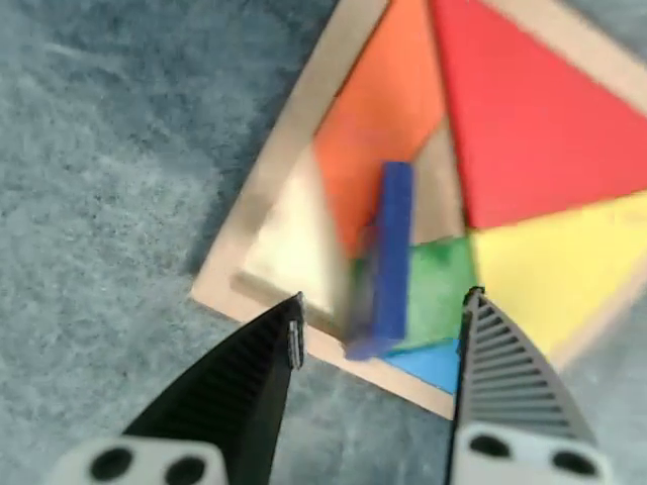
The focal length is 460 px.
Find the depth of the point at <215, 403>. ~8.9 cm
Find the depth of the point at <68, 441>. ~17.0 cm
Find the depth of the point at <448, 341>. ~14.8 cm
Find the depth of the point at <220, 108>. ~12.9 cm
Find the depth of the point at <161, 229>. ~14.2 cm
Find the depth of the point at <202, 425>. ~8.4 cm
